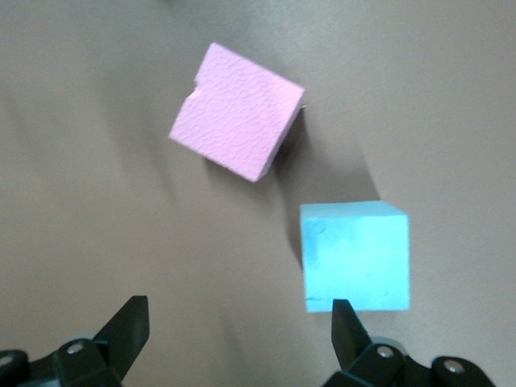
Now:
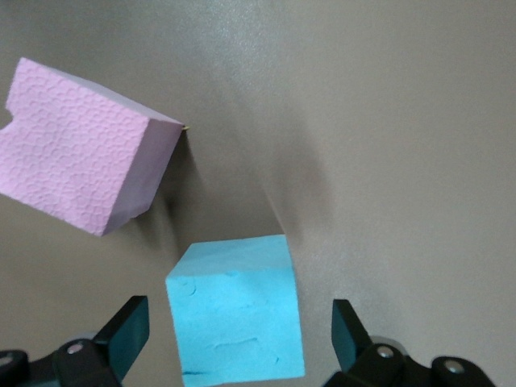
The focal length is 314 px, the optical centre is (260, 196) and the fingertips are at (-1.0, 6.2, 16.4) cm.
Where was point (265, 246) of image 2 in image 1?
[371, 205]
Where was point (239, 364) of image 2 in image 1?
[354, 294]
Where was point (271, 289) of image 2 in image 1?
[387, 233]
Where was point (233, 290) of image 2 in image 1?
[356, 231]
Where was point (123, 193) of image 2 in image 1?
[273, 149]
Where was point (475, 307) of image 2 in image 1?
out of view
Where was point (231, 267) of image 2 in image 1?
[353, 214]
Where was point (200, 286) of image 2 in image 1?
[328, 226]
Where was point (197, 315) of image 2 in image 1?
[323, 250]
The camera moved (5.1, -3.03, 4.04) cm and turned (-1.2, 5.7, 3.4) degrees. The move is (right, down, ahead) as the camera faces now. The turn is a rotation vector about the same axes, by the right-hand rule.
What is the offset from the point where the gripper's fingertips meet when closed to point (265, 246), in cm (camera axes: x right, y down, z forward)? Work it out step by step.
Same point in image 1: (371, 205)
Lens distortion: small
Corrected for the turn = (371, 205) rotated by (1.2, -5.7, -3.4) degrees = (337, 193)
Disparity in x = 337 - 265 = 72 px
Pixels from centre = 337 - 260 = 77 px
Depth = (focal length * move right - pixels from centre * move ahead) / disparity = (314 * 5.1 - 77 * 4.04) / 72 = (1601.4 - 311.08) / 72 = 1290.32 / 72 = 17.9 cm
Right of the camera = (x - centre x) * depth / focal length = (265 - 260) * 17.9 / 314 = 0.3 cm
Down from the camera = (y - centre y) * depth / focal length = (246 - 196) * 17.9 / 314 = 2.9 cm
Offset = (right, down, depth) - fingertips = (0.3, 2.9, 17.9) - (-1.0, 6.2, 16.4) = (1.3, -3.3, 1.5) cm
Would the fingertips close on that exact spot? no
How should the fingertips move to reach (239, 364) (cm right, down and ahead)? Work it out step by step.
Same point in image 1: (354, 294)
Lens distortion: small
Corrected for the turn = (354, 294) rotated by (1.2, -5.7, -3.4) degrees = (326, 280)
Disparity in x = 326 - 239 = 87 px
Pixels from centre = 326 - 260 = 66 px
Depth = (focal length * move right - pixels from centre * move ahead) / disparity = (314 * 5.1 - 66 * 4.04) / 87 = (1601.4 - 266.64) / 87 = 1334.76 / 87 = 15.3 cm
Right of the camera = (x - centre x) * depth / focal length = (239 - 260) * 15.3 / 314 = -1.0 cm
Down from the camera = (y - centre y) * depth / focal length = (364 - 196) * 15.3 / 314 = 8.2 cm
Offset = (right, down, depth) - fingertips = (-1.0, 8.2, 15.3) - (-1.0, 6.2, 16.4) = (0.0, 2.0, -1.1) cm
Would the fingertips close on that exact spot? no
